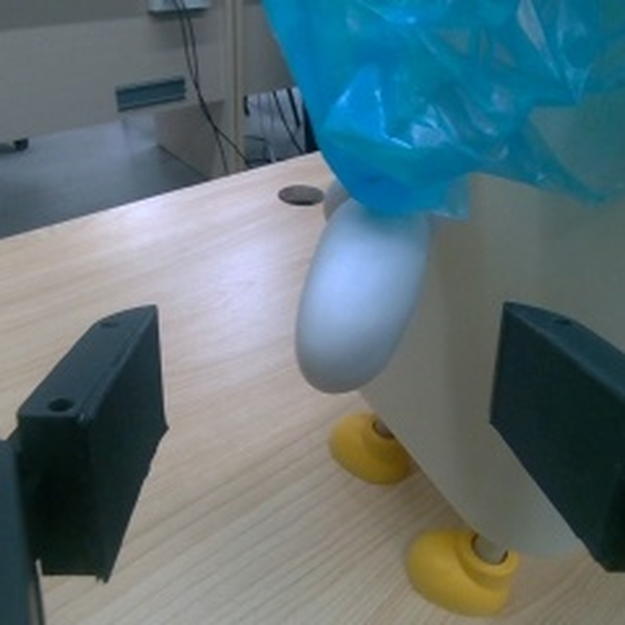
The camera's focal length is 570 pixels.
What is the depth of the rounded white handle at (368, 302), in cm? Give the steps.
Physical size ~ 2.1 cm
Opposite edges: (307, 284), (409, 315)
Size in the image = sqrt((409 - 307)**2 + (315 - 284)**2) = 107 px
Distance from the camera = focal length * physical size / size in the image = 570 * 2.1 / 107 = 11.2 cm
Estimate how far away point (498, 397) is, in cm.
10.6
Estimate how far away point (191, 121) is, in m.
1.893
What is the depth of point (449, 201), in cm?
9.8
